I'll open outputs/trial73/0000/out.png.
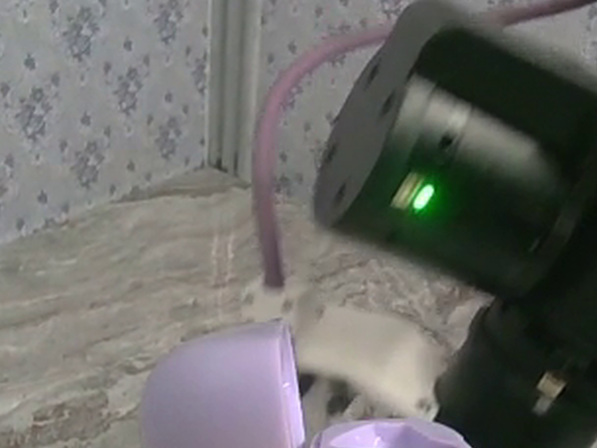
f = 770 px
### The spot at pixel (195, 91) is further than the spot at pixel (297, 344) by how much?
65 centimetres.

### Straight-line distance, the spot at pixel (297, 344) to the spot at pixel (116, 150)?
Roughly 62 centimetres in a straight line.

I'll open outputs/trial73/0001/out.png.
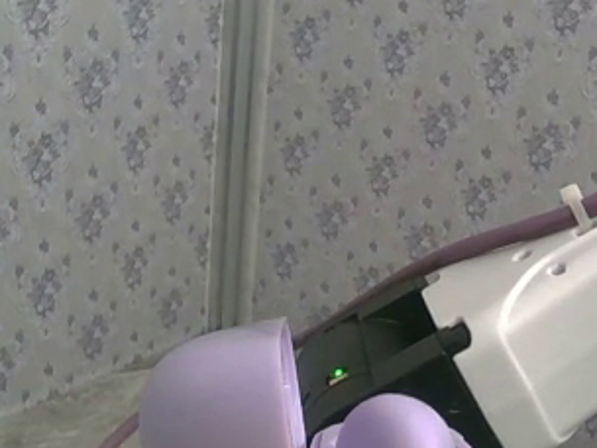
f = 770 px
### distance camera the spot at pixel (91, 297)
Approximately 83 centimetres.

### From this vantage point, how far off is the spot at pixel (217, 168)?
Maybe 95 centimetres.

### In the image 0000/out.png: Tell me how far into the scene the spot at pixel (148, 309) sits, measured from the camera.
Depth: 65 centimetres.

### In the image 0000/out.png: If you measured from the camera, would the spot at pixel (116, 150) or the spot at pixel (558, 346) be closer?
That would be the spot at pixel (558, 346).

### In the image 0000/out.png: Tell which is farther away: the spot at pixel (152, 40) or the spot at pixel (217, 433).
The spot at pixel (152, 40), by depth.

